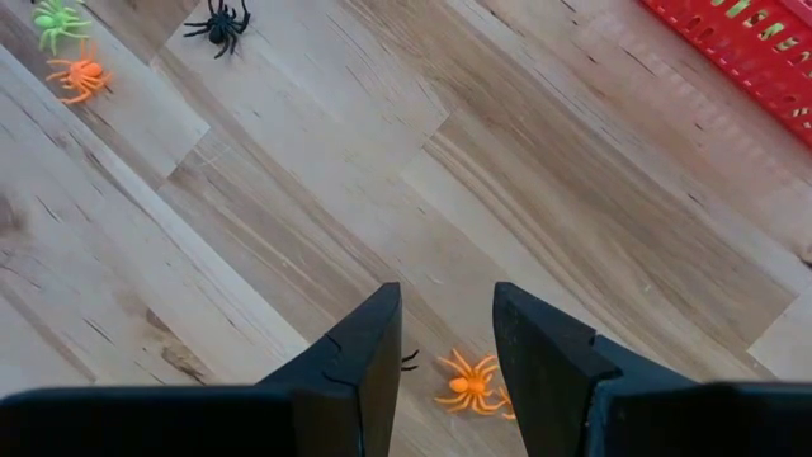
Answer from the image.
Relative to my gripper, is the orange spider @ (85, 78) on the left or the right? Left.
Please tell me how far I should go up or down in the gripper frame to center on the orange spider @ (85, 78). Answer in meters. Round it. Up by 0.06 m.
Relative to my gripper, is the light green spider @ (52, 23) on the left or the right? Left.
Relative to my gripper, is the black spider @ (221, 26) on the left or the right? Left.
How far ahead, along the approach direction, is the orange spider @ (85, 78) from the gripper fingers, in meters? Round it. 0.13 m.
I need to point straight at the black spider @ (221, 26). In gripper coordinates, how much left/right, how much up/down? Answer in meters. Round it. Left by 0.11 m, up by 0.08 m.
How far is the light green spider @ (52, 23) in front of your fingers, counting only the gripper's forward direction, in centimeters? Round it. 14 cm.
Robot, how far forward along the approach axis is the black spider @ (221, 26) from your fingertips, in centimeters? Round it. 14 cm.
